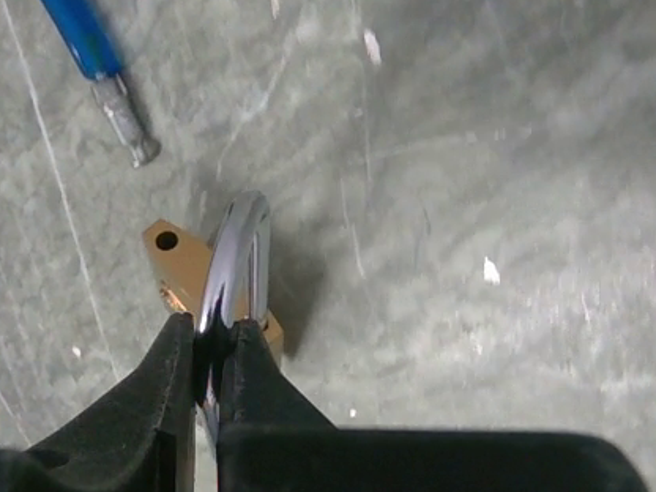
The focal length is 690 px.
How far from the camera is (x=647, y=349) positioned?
0.175 meters

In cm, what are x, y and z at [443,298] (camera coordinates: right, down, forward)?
(3.2, 1.5, 20.0)

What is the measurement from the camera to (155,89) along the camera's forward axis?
0.740 ft

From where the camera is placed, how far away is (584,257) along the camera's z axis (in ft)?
0.569

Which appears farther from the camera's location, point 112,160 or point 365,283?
point 112,160

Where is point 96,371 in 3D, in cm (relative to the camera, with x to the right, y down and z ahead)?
(-11.4, 6.2, 32.6)

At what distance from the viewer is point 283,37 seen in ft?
0.628

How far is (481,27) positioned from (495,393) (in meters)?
0.102

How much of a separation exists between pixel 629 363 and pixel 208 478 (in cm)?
16.1

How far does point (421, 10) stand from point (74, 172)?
164 millimetres

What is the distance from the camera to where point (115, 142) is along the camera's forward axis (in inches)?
9.76

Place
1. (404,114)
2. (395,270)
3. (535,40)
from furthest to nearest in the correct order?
(395,270), (404,114), (535,40)

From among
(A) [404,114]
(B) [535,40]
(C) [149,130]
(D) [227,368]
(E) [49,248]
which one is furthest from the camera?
(E) [49,248]

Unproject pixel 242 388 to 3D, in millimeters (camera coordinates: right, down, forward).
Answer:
(-13, 21, 98)

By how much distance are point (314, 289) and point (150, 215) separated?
7.4 centimetres

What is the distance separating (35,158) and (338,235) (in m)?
0.149

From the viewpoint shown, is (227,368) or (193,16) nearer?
(227,368)

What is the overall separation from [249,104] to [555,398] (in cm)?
12.1

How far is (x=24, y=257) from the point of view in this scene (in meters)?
0.319

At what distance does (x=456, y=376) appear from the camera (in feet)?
0.685

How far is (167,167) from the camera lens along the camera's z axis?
23.8 centimetres

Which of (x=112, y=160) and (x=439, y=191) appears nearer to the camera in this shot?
(x=439, y=191)

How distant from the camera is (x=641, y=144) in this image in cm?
15.6
